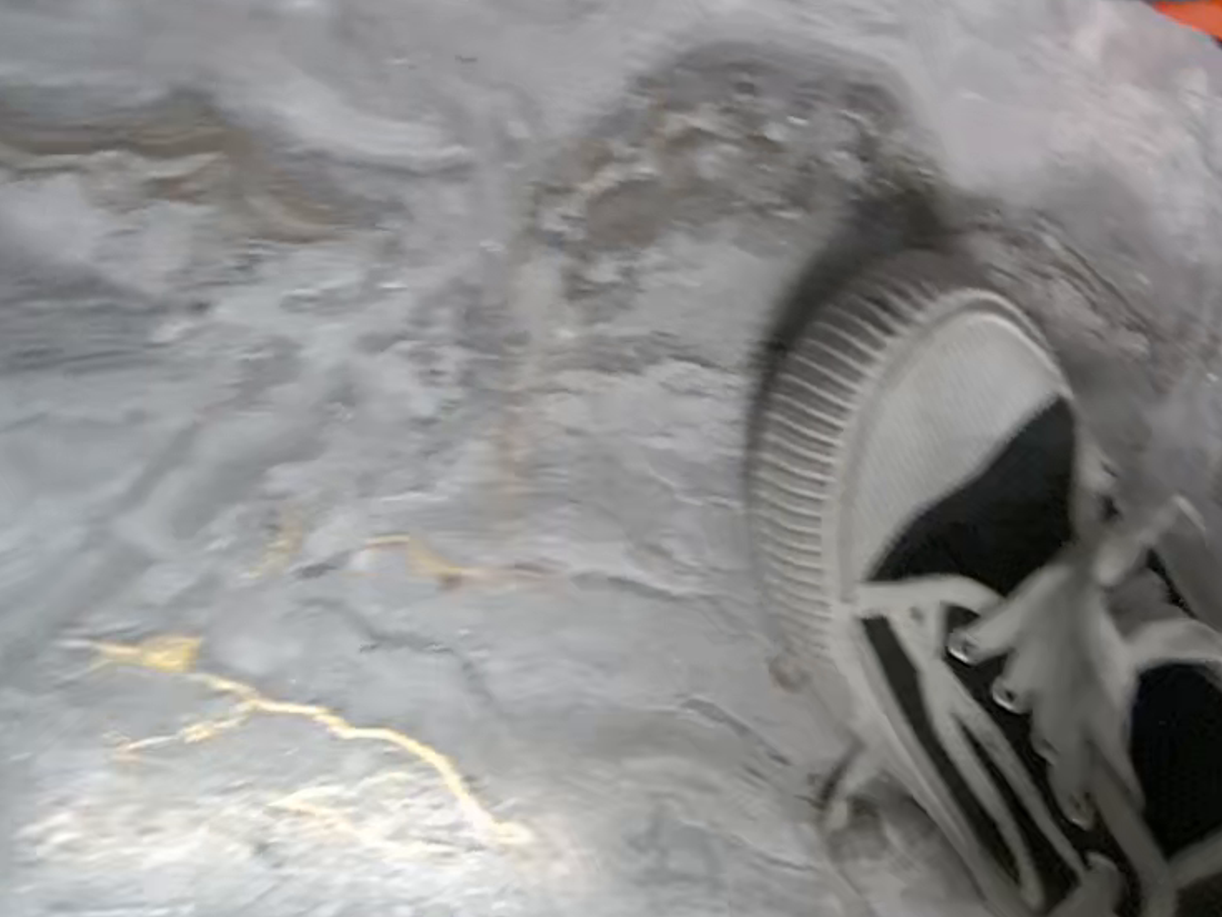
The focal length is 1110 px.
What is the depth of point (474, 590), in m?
0.270
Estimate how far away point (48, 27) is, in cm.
21.7
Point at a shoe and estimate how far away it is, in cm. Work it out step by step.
Location: (1119, 761)
Edge pixels: (908, 791), (1169, 575)
Apparent span = √((1169 - 908)² + (791 - 575)²) = 339 px
Real span ≈ 8.5 cm
Depth = focal length · real span / apparent span = 1110 · 8.5 / 339 = 27.8 cm
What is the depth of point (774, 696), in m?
0.311
